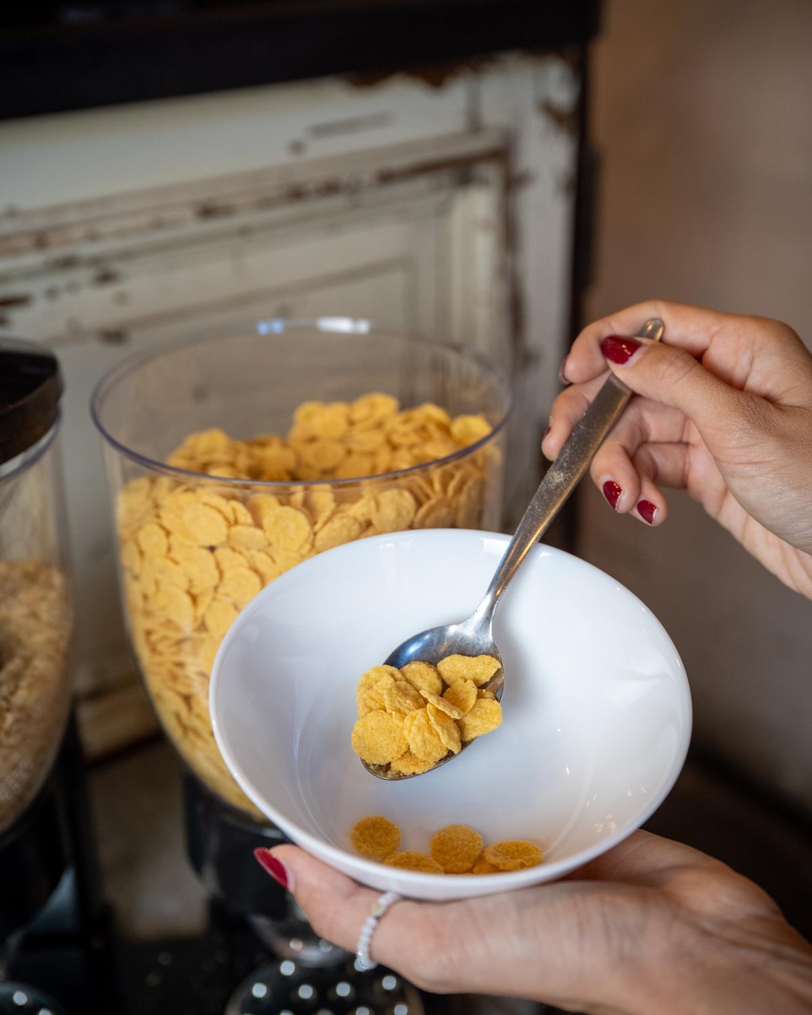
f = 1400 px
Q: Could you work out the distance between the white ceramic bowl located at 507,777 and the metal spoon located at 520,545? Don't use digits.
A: seventy-four millimetres
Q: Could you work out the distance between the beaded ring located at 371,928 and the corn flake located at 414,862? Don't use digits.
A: twenty-four millimetres
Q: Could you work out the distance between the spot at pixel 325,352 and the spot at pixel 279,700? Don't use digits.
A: one hundred ninety millimetres
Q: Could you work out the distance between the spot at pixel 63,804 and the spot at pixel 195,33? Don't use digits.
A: three hundred ten millimetres
